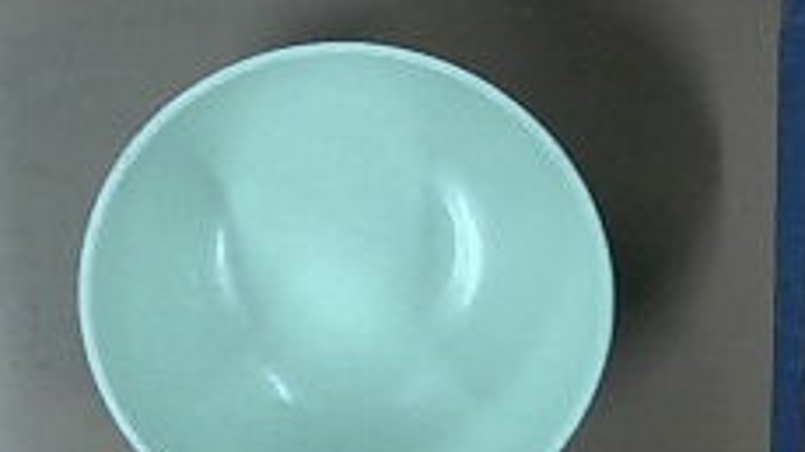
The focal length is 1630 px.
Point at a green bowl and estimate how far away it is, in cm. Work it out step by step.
Position in the image: (344, 278)
Edges: (82, 296), (610, 296)
Size in the image = 610 - 82 = 528 px
True size ≈ 13.3 cm
Depth = focal length · true size / size in the image = 1630 · 13.3 / 528 = 41.1 cm
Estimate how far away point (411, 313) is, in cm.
45.5
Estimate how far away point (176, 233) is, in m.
0.436
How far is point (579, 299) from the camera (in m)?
0.416
